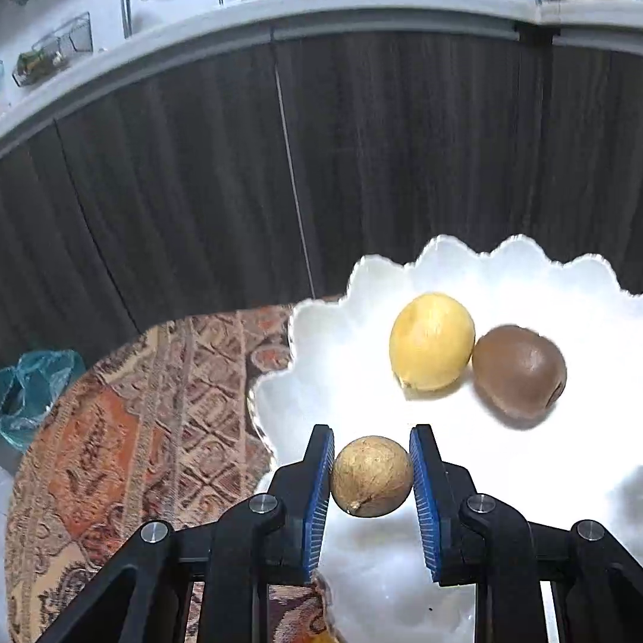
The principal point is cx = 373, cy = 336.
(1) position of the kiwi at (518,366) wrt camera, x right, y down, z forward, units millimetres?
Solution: [82, 13, 192]
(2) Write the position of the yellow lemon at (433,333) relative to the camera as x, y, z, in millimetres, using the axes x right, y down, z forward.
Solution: [36, -5, 211]
